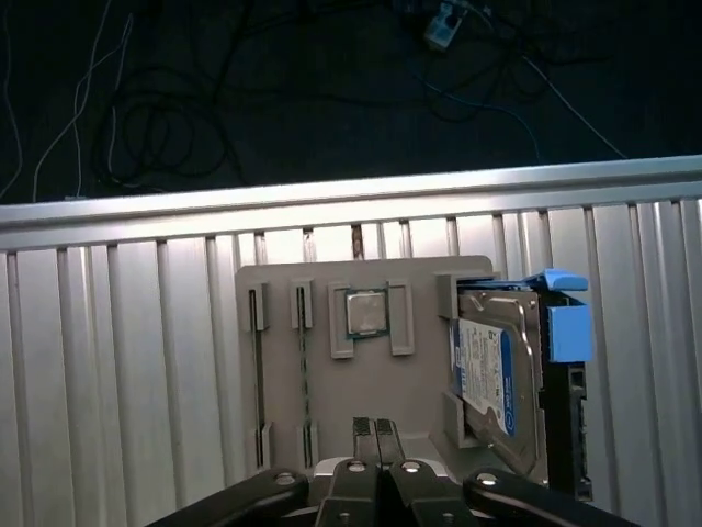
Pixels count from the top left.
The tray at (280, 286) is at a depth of thirty-five centimetres.
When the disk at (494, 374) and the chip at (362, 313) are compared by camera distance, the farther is the chip.
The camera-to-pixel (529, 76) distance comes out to one hundred twenty-one centimetres.
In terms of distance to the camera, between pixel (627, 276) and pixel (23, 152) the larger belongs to pixel (23, 152).
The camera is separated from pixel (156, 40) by one hundred eighteen centimetres.
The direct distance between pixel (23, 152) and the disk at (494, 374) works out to one hundred forty centimetres.
